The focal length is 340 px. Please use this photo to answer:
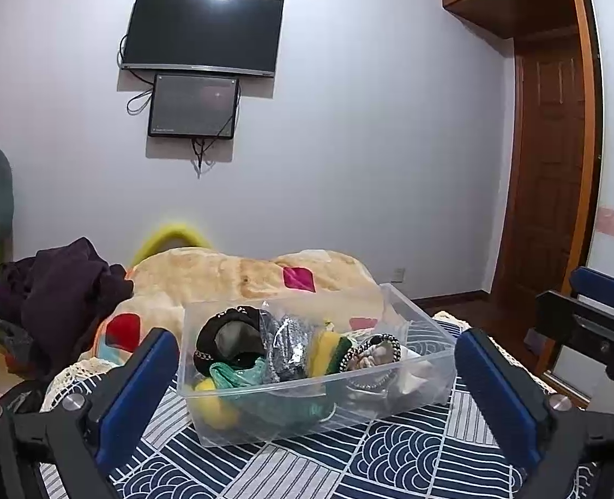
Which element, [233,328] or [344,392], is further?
[233,328]

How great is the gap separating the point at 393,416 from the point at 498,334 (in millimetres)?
1973

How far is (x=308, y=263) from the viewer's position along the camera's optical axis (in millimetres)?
951

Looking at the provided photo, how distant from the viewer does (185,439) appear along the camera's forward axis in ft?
0.86

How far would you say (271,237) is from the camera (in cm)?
172.3

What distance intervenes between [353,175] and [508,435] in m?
1.78

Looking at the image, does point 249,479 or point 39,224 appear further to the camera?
point 39,224

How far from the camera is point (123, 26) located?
3.855 ft

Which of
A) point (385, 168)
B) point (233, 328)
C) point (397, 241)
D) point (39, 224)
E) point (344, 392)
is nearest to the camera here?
point (344, 392)

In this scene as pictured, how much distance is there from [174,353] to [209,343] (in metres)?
0.20

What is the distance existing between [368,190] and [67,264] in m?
1.54

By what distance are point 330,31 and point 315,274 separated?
1.37 m

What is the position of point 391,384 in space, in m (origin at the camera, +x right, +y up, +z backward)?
(0.076, -0.123, -0.280)

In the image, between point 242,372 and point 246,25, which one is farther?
point 246,25

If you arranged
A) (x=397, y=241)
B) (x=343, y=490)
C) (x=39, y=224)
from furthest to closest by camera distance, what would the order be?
(x=397, y=241) > (x=39, y=224) > (x=343, y=490)

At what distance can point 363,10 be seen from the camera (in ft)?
5.03

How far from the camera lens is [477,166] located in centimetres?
206.6

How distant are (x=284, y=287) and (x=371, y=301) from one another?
1.422ft

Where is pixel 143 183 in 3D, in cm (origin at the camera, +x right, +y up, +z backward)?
(-77.8, 30.6, -143.7)

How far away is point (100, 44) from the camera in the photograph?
116.2 centimetres

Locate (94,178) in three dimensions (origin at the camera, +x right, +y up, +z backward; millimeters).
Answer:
(-1020, 326, -1342)

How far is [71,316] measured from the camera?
21.92 inches

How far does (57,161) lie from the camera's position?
1.25 metres
